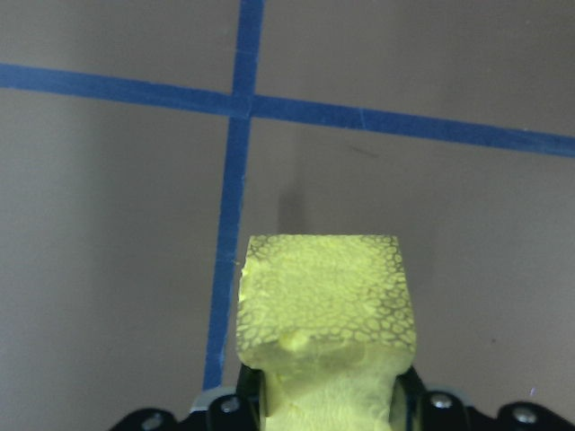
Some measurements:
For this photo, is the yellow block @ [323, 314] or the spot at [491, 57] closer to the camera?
The yellow block @ [323, 314] is closest.

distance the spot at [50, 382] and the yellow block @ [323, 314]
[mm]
It's about 174 mm.

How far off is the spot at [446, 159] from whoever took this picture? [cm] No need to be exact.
The spot at [446, 159] sits about 20 cm away.

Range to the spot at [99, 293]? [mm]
209 mm, roughly.

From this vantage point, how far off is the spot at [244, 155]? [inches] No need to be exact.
Its depth is about 8 in.

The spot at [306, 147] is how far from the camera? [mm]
It's roughly 194 mm from the lens.

